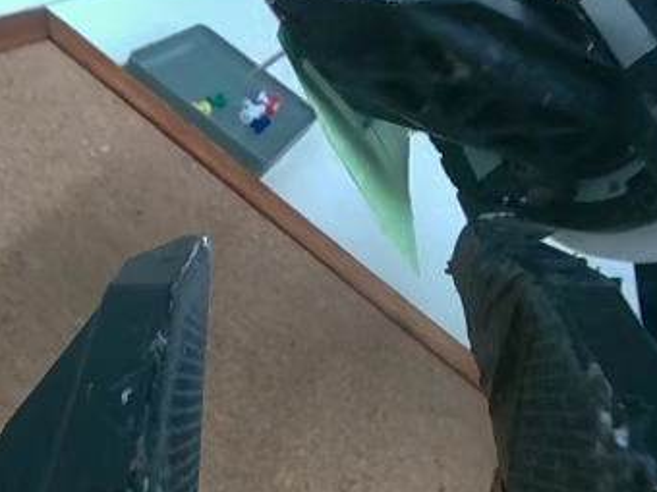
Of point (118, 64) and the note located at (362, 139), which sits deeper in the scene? Point (118, 64)
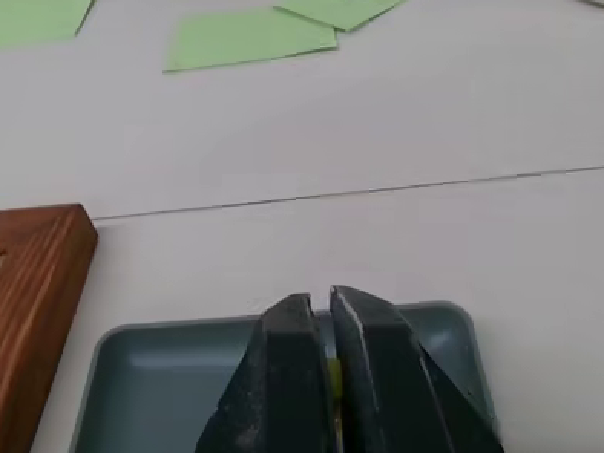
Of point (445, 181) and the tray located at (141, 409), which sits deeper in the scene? Point (445, 181)
